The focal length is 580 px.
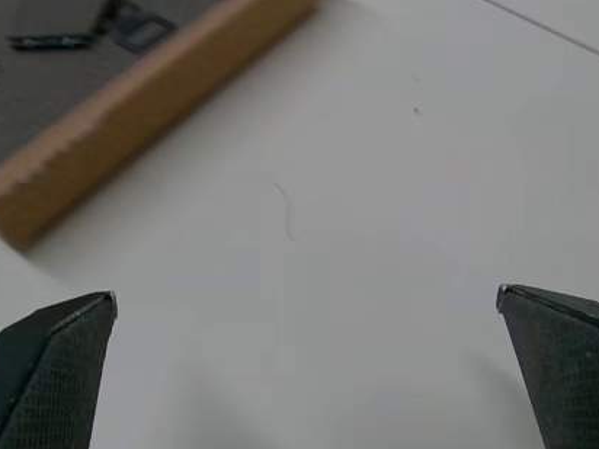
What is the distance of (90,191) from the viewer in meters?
0.183

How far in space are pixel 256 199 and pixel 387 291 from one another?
0.050m

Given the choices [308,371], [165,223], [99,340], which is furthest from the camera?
[165,223]

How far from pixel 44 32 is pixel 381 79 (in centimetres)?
12.4

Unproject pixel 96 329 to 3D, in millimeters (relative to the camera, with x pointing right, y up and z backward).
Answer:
(-33, -17, -90)

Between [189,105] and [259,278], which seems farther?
[189,105]

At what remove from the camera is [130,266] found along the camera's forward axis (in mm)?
164

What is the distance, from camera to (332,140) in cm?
19.1

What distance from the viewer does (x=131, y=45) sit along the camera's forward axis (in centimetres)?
19.7

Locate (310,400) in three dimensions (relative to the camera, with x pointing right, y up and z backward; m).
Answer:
(0.002, -0.041, -0.133)

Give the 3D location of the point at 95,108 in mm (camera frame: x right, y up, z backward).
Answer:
(-63, 36, -174)

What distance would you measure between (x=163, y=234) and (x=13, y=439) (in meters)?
0.114

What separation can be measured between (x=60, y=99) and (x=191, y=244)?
0.068 metres

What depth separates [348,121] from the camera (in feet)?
0.643

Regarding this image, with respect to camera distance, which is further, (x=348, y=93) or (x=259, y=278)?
(x=348, y=93)

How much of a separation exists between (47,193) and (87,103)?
3.1 cm

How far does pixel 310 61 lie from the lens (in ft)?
0.710

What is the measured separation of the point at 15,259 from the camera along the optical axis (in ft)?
0.554

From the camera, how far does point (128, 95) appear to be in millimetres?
178

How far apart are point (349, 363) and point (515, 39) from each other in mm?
142

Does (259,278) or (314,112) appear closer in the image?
(259,278)

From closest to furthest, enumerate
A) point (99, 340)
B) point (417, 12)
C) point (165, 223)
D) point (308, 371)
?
point (99, 340) < point (308, 371) < point (165, 223) < point (417, 12)

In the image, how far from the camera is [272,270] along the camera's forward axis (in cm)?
15.9
